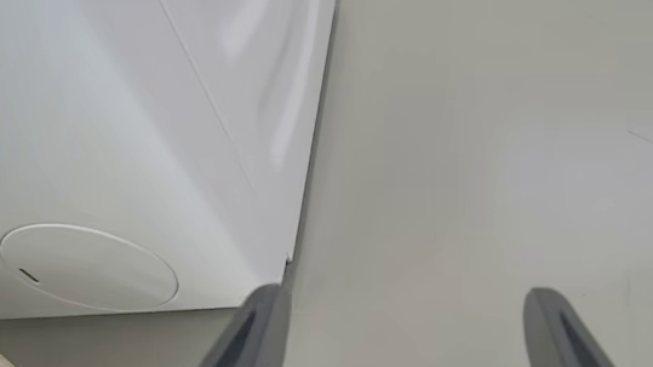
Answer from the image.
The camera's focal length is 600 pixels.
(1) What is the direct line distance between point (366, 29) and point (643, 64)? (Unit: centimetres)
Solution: 26.0 cm
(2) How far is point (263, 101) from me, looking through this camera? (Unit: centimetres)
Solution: 39.8 cm
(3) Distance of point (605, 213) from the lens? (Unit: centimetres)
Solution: 39.0 cm
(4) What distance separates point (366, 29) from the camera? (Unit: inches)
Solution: 23.4 in
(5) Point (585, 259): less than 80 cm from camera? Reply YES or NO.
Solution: YES
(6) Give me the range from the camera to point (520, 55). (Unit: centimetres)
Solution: 51.6 cm
